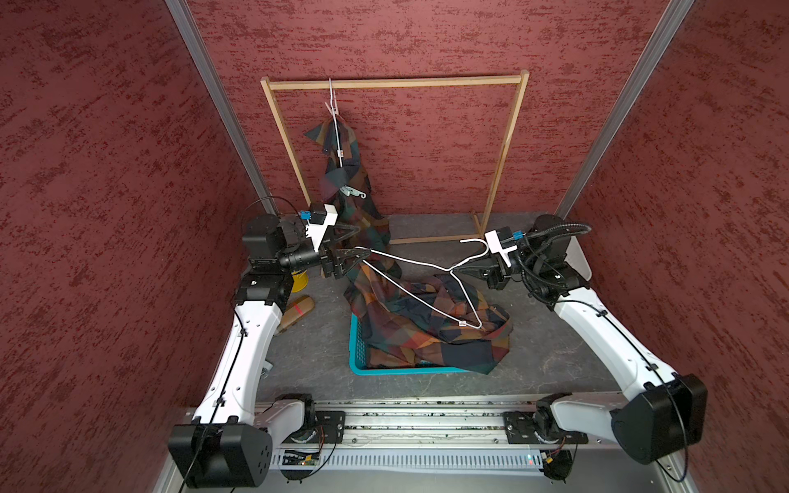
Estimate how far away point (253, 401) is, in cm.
43.3
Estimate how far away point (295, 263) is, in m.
0.580
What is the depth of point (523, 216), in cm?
124.2
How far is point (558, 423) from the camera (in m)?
0.635
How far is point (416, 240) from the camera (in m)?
1.120
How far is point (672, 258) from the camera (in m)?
0.747
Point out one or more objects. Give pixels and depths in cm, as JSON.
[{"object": "mint green clothespin", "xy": [347, 190], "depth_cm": 70.1}, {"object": "teal plastic basket", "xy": [359, 352], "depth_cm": 80.9}]
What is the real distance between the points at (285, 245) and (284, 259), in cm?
2.9
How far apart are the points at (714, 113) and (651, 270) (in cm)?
39.0
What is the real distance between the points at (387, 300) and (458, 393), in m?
0.326
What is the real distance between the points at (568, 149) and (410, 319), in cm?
79.6
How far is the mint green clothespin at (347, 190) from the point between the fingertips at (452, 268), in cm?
30.5
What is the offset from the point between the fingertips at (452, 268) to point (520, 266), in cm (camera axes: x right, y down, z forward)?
13.5, -0.5, -1.7
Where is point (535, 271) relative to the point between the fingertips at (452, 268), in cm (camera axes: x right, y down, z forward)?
15.5, 0.2, -3.9
